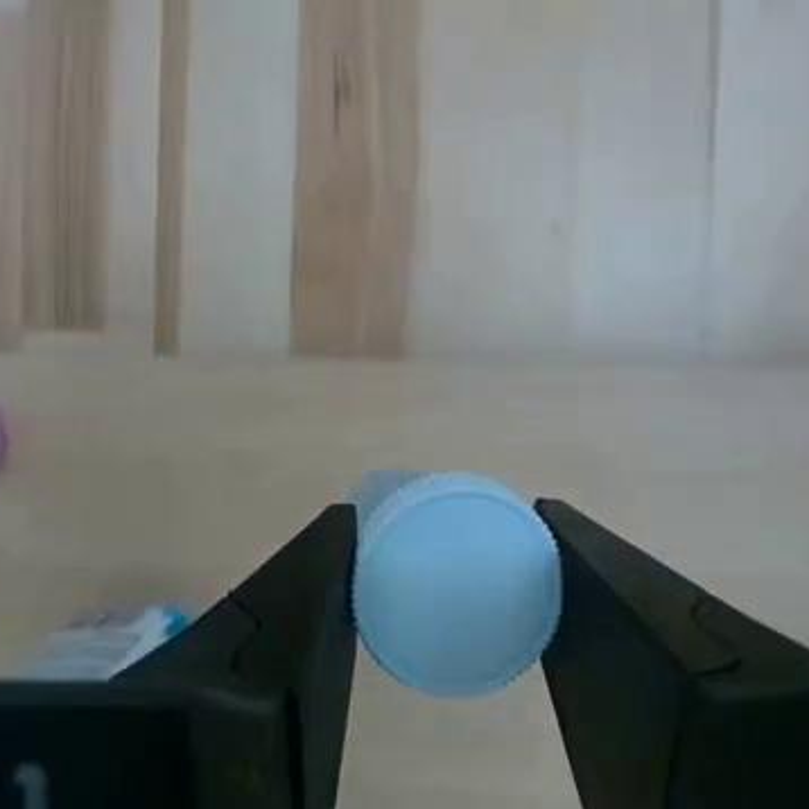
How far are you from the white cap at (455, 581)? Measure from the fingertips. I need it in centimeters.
2.2 cm
